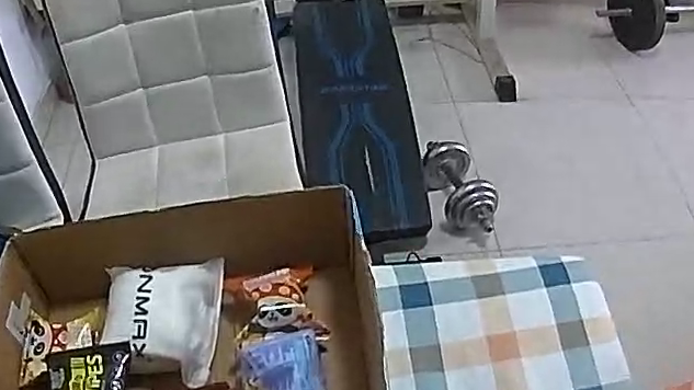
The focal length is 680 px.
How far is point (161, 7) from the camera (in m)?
1.104
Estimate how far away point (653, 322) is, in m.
1.402
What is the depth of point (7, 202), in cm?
117.7
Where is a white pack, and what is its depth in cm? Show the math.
Location: (158, 310)
Opposite edges: (108, 312), (217, 323)
Span in the image = sqrt((217 - 108)^2 + (323 - 312)^2) = 110 px
Real span ≈ 10.2 cm
Depth = focal length * real span / span in the image = 680 * 10.2 / 110 = 63.1 cm
